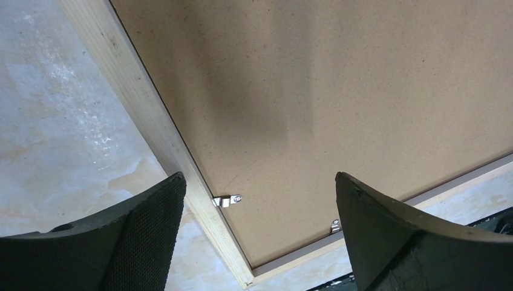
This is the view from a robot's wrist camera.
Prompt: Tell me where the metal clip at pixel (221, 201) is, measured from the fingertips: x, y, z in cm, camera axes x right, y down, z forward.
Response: (-2.9, 2.3, 4.6)

